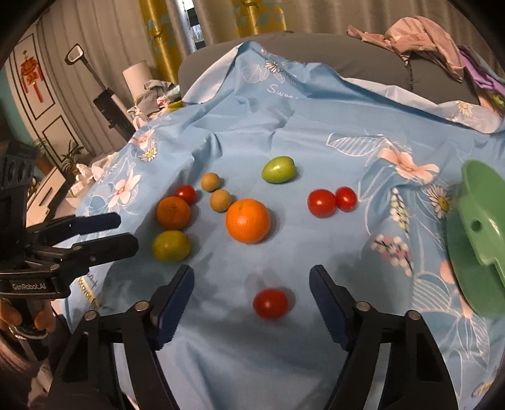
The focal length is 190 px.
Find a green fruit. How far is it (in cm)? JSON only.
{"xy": [279, 170], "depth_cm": 23.1}
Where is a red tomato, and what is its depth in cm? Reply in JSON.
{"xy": [321, 201], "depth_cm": 19.1}
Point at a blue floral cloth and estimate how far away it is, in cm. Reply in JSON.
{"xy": [400, 155], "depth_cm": 21.5}
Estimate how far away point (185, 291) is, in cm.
9.3
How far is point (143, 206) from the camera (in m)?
0.271
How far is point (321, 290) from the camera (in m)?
0.090
